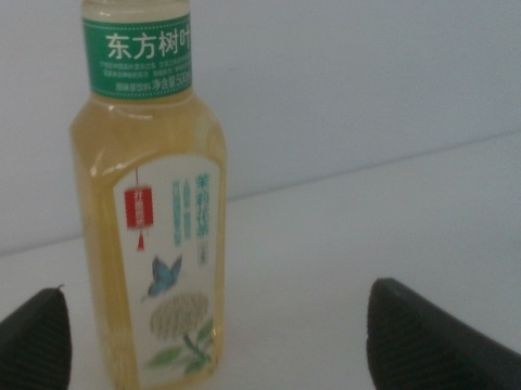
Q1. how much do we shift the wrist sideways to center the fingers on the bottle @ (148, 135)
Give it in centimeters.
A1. 2.3 left

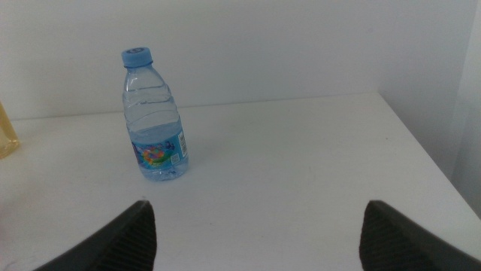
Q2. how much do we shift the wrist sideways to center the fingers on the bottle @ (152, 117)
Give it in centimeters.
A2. 11.3 left

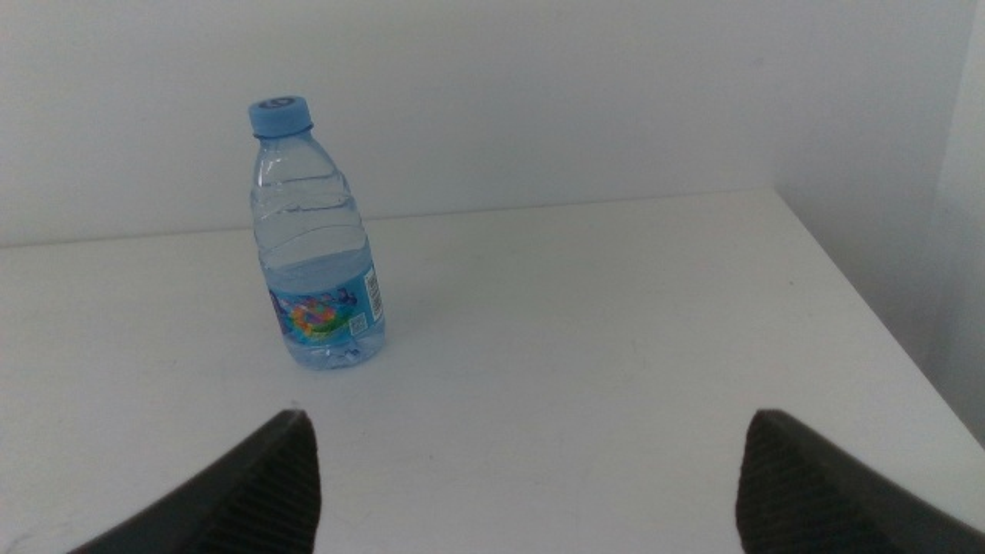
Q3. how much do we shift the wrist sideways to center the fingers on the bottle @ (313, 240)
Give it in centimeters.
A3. 11.4 left

